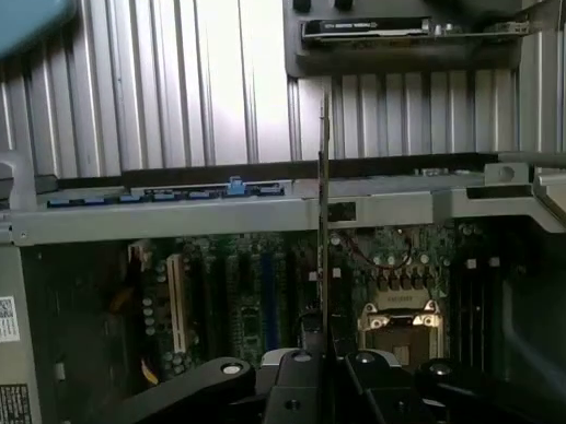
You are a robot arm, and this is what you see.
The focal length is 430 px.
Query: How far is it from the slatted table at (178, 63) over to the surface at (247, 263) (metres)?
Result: 0.189
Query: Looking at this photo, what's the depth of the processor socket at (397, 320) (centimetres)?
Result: 38.6
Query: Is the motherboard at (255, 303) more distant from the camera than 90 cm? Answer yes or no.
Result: No
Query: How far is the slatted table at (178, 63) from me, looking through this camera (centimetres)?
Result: 38.0
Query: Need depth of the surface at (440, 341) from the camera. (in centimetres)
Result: 38.9
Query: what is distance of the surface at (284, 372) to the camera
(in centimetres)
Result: 10.4
